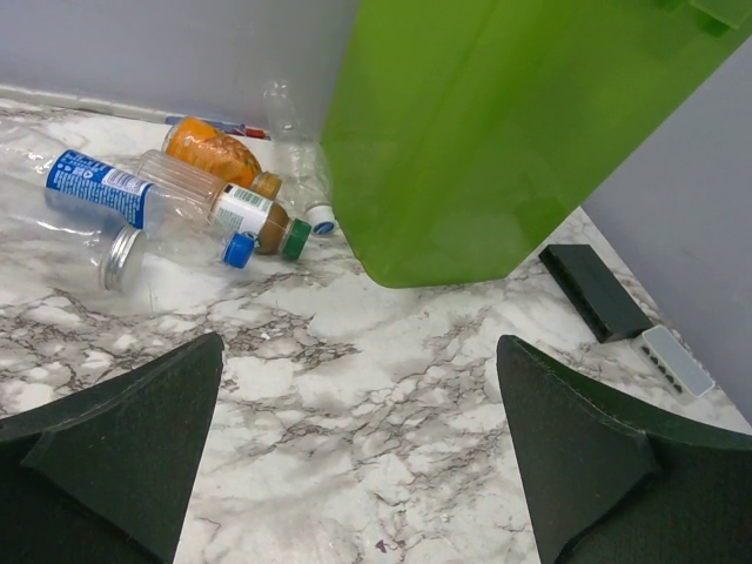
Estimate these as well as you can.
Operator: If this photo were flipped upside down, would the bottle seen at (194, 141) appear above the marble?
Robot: No
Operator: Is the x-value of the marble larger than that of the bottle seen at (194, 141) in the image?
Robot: Yes
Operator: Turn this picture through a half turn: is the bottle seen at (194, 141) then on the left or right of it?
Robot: Right
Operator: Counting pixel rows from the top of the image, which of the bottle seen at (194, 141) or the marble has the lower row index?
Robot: The bottle
